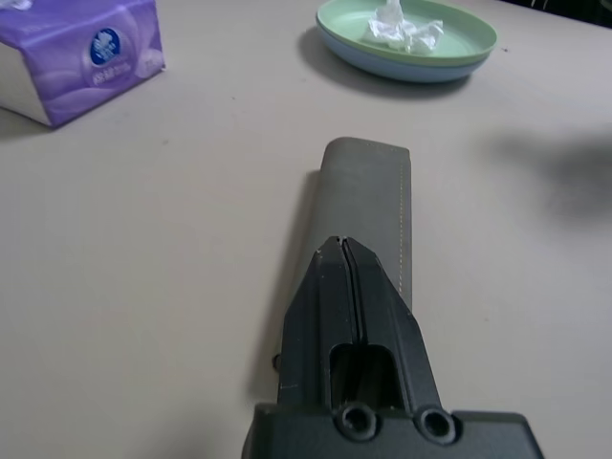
[INFO] pixel [400, 125] depth: 32.6 cm
[INFO] farther item, pixel [120, 168] vs pixel [151, 57]: pixel [151, 57]
[INFO] pixel [229, 426] / pixel [151, 57] distance: 29.7 cm
[INFO] deeper of pixel [330, 406] and pixel [229, 426]: pixel [229, 426]
[INFO] pixel [472, 298] vs pixel [13, 361] depth delta: 5.3 cm
[INFO] distance pixel [13, 361] to pixel [472, 298]: 23.0 cm
